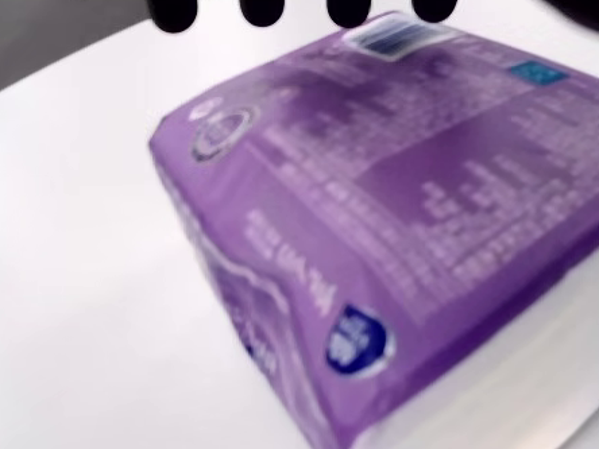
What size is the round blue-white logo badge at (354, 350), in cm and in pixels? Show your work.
Physical size ≈ 1.0 cm
Opposite edges: (341, 374), (373, 316)
Size in pixels = sqrt((373 - 341)^2 + (374 - 316)^2) = 66 px
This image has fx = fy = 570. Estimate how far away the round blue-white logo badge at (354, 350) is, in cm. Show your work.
Depth = focal length * physical size / size in pixels = 570 * 1.0 / 66 = 8.6 cm
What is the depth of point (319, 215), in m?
0.104
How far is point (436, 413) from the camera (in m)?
0.080
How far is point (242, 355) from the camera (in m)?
0.188
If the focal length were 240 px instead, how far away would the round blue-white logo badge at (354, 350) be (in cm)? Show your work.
Depth = focal length * physical size / size in pixels = 240 * 1.0 / 66 = 3.6 cm
